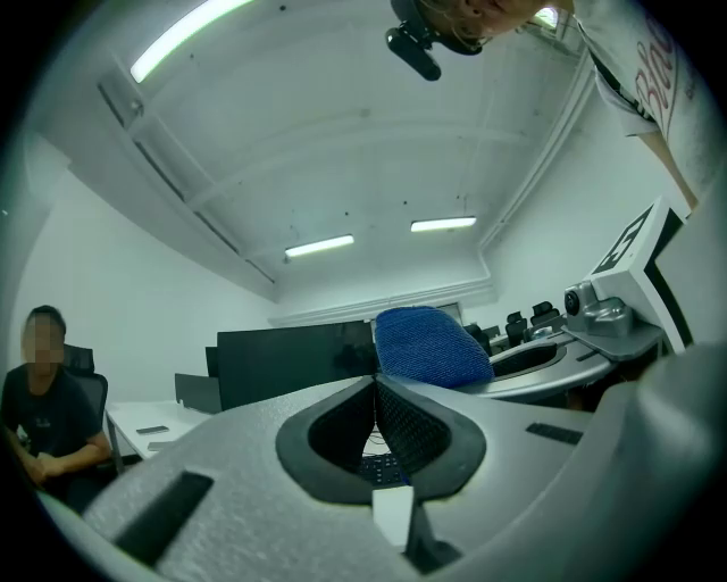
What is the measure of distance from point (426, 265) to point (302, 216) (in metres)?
2.75

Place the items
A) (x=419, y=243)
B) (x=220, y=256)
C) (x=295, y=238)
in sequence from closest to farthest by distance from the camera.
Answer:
(x=220, y=256) < (x=295, y=238) < (x=419, y=243)

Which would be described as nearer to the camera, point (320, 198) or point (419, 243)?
point (320, 198)

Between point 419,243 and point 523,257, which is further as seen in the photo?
point 419,243

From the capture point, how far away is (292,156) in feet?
5.44

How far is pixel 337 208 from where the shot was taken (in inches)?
107.21

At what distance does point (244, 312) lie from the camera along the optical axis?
9.068ft

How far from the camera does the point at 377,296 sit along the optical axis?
374.4 cm

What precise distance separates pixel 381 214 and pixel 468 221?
1.53 metres

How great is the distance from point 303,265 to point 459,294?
3.77m

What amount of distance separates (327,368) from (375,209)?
2878mm

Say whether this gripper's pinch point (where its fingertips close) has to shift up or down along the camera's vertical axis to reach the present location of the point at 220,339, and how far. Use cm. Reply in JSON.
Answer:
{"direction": "down", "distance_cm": 12.4}

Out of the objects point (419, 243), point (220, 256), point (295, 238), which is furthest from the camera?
point (419, 243)

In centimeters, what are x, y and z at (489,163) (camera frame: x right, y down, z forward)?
(190.3, -206.9, 203.2)

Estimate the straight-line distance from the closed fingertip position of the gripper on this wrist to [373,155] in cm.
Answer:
261.3

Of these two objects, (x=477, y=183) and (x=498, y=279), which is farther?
(x=498, y=279)

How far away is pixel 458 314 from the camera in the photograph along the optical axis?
3745mm

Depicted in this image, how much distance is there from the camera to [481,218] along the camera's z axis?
3.23 metres

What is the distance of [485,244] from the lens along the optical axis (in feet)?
10.64

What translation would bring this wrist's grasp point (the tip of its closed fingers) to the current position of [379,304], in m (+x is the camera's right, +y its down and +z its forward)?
(0.199, 0.192, 3.405)

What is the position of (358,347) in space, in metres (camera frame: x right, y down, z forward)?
(-0.043, 0.205, 0.620)

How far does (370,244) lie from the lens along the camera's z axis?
367.8 centimetres

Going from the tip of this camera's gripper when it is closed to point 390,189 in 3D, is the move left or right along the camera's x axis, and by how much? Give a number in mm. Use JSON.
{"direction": "right", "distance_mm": 315}

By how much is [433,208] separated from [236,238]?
12.632 ft

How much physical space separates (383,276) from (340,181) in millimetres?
2166

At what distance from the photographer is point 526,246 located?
2.42 metres

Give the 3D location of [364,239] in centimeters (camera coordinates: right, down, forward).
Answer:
(-12.3, -111.1, 350.7)
